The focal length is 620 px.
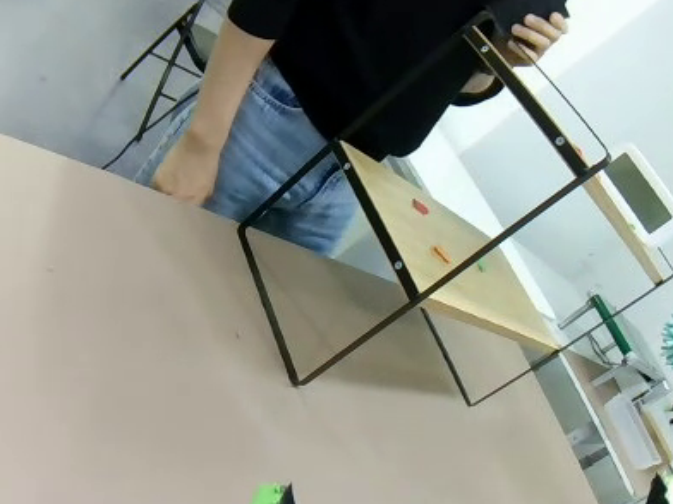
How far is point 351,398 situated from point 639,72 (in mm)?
2343

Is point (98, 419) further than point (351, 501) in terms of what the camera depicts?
No

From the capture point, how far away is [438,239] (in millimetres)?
670

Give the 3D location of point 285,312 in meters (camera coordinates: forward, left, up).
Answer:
(0.672, 0.055, -0.066)

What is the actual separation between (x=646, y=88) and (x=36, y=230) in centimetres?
267.4

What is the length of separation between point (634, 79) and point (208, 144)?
2.321 m

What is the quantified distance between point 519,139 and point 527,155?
0.098 metres

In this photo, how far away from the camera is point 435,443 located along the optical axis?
2.456 feet

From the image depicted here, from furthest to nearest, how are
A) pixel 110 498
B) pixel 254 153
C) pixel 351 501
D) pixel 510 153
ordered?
1. pixel 510 153
2. pixel 254 153
3. pixel 351 501
4. pixel 110 498

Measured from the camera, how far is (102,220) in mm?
537

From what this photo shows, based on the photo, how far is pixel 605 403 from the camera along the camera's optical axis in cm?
200.7

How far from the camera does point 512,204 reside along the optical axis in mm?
2518

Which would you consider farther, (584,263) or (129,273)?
(584,263)

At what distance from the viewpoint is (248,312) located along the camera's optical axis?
621 mm

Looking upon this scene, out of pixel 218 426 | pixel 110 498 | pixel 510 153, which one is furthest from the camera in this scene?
pixel 510 153

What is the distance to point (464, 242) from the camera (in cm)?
75.0

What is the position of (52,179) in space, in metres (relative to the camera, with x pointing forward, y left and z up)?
(0.517, 0.253, 0.070)

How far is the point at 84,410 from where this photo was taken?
1.287ft

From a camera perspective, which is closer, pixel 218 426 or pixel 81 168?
pixel 218 426

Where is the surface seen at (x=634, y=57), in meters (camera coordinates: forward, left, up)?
(2.320, -1.237, 0.839)

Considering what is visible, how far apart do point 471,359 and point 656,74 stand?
207.8 centimetres

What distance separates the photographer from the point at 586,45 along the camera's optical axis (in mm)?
2140

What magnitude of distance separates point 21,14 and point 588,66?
216.5 centimetres
